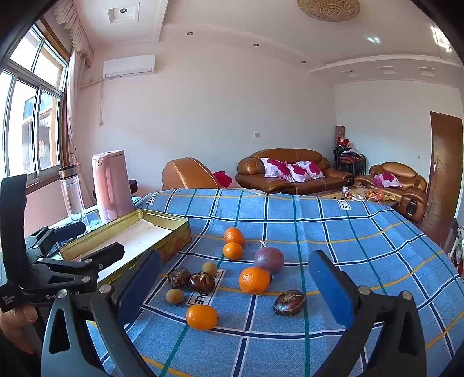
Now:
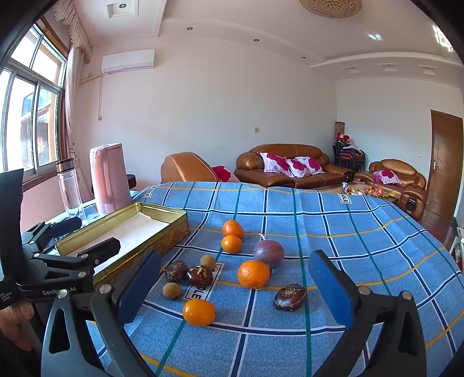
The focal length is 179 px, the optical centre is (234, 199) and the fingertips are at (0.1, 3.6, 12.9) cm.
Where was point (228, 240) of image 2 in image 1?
[229, 247]
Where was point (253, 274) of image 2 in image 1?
[253, 280]
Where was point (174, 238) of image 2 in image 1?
[177, 245]
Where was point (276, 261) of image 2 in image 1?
[277, 267]
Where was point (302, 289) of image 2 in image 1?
[301, 295]
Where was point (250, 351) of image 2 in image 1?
[250, 354]
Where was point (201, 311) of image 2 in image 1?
[203, 316]
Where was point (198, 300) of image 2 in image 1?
[200, 306]
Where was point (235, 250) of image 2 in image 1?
[237, 256]
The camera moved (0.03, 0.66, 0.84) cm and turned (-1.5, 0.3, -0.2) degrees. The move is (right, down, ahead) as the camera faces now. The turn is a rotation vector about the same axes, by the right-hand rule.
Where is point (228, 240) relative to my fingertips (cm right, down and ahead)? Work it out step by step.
In image 1: (229, 247)
Lens distortion: small
Without the rotation = (229, 247) rotated by (1.5, -0.3, 0.2) degrees = (228, 242)
Parallax in y = 242 - 240 = 2 px, too small to triangulate
Estimated depth ~ 32.5 cm
Right of the camera ~ -1.1 cm
Down from the camera ~ 7.6 cm
Offset = (right, down, depth) - fingertips = (-1.1, 7.6, 32.5) - (0.1, 3.6, 12.9) = (-1.2, 4.0, 19.6) cm
Between the fingers? no
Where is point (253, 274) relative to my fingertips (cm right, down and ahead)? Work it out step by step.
In image 1: (253, 280)
Lens distortion: small
Without the rotation = (253, 280) rotated by (1.5, -0.3, 0.2) degrees = (252, 274)
Parallax in x = 252 - 253 = -1 px, too small to triangulate
Estimated depth ~ 22.7 cm
Right of the camera ~ 2.6 cm
Down from the camera ~ 10.1 cm
Offset = (right, down, depth) - fingertips = (2.6, 10.1, 22.7) - (0.1, 3.6, 12.9) = (2.5, 6.5, 9.8) cm
Between the fingers? no
